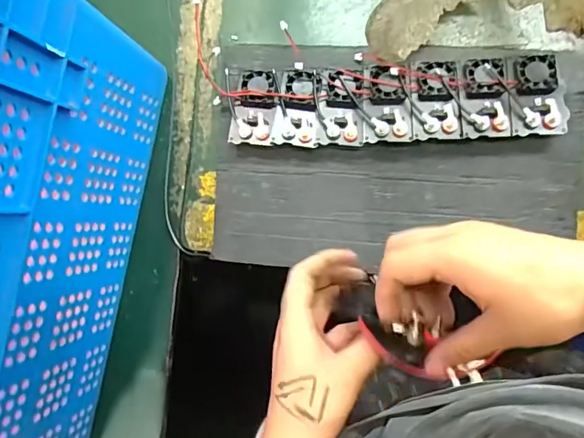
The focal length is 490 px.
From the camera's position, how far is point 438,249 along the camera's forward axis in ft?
0.968

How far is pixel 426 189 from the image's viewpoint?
0.550 m

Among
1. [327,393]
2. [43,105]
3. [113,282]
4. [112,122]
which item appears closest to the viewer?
[327,393]

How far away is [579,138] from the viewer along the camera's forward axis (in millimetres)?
523

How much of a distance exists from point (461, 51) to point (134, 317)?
497mm

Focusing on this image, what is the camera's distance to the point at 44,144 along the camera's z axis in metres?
0.402

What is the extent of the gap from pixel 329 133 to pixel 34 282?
1.079 feet

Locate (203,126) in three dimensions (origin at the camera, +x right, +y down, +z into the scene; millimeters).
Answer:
(-107, -112, 593)

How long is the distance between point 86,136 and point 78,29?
0.099 meters

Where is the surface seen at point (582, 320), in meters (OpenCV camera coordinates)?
(0.156, 0.055, 0.263)

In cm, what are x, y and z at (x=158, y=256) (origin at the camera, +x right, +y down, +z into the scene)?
(-16.4, 4.7, 60.4)

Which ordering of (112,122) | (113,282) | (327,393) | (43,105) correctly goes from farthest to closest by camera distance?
(113,282)
(112,122)
(43,105)
(327,393)

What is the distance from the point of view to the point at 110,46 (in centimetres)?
46.4

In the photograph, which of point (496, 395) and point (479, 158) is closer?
point (496, 395)

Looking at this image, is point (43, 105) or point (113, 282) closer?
point (43, 105)

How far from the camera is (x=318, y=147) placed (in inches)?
21.91

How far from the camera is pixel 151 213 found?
603 millimetres

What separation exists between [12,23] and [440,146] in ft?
1.357

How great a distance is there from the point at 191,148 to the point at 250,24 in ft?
0.538

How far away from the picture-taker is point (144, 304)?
606mm

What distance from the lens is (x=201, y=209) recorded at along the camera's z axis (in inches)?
23.37

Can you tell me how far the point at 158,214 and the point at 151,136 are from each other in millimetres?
94

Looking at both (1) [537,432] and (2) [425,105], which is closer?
(1) [537,432]
